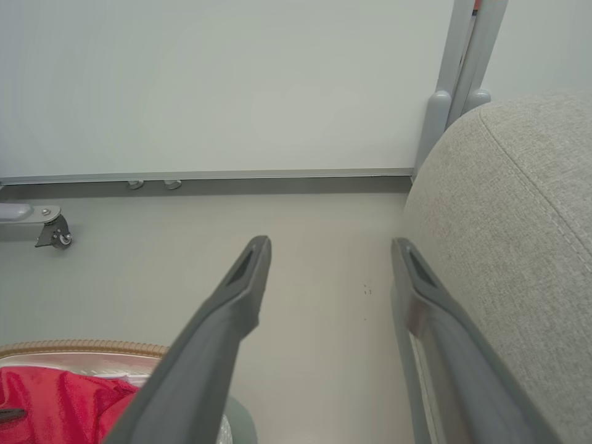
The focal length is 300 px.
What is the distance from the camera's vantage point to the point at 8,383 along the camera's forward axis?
296mm

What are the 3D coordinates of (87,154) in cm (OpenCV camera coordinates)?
(-42.2, -13.7, 63.7)

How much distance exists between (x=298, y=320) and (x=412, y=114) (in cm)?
41.0

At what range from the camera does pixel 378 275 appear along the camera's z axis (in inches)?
20.48

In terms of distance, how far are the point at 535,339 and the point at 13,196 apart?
104.5cm

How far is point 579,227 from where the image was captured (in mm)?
150

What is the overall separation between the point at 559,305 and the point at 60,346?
42.8 centimetres

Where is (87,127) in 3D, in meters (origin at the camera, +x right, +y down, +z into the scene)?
(-0.395, -0.180, 0.595)

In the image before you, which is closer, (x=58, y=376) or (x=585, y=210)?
(x=585, y=210)

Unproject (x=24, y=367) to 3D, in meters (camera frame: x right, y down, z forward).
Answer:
(-0.271, 0.146, 0.311)

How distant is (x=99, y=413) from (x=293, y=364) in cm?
22.8

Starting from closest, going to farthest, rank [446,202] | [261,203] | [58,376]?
1. [446,202]
2. [58,376]
3. [261,203]

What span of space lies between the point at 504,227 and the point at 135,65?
57.5 cm

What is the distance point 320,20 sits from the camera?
0.44 metres

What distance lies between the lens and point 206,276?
554mm

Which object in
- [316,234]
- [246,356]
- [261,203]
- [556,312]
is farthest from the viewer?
[261,203]

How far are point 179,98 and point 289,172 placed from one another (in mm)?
241

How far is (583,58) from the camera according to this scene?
1.452ft

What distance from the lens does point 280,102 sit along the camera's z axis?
1.754 ft

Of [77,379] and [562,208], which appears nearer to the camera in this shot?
[562,208]

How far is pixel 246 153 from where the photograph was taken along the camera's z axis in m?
0.61

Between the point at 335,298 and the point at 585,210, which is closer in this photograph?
the point at 585,210

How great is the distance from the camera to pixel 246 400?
1.321 ft
